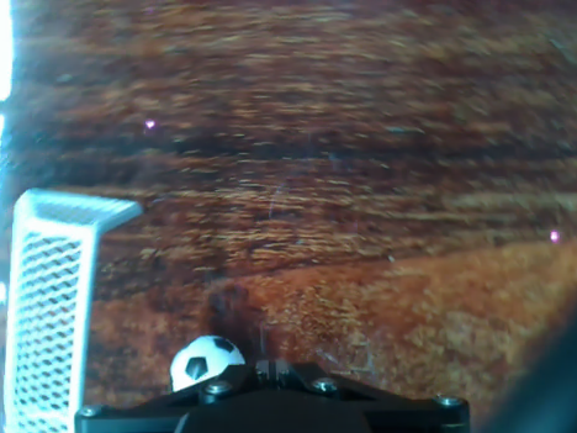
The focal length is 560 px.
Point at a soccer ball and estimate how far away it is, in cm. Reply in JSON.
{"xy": [200, 362], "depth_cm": 24.9}
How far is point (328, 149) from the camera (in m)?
0.265
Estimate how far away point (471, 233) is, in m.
0.268
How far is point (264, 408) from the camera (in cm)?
10.8
